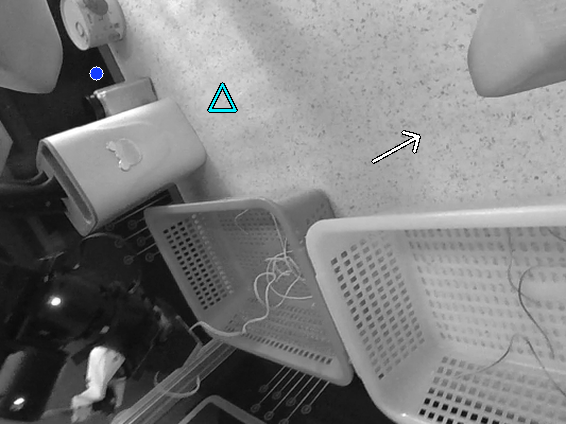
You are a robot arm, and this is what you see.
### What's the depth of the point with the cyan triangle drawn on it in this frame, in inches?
Its depth is about 22.2 inches.

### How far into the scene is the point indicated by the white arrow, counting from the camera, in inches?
I'd estimate 15.7 inches.

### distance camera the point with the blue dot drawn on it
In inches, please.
29.2 inches, roughly.

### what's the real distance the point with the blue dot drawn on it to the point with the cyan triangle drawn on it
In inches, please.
12.8 inches

